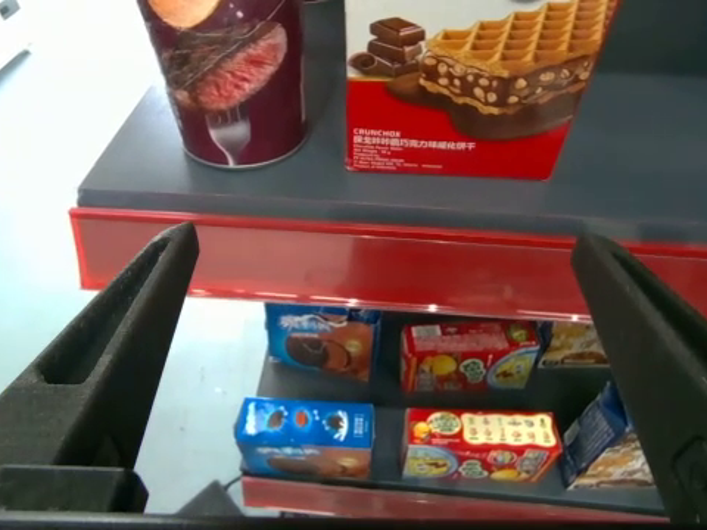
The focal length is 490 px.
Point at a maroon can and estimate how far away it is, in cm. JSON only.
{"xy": [226, 41], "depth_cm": 19.5}
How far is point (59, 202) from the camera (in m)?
1.488
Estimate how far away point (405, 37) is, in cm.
18.2
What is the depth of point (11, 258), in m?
1.341
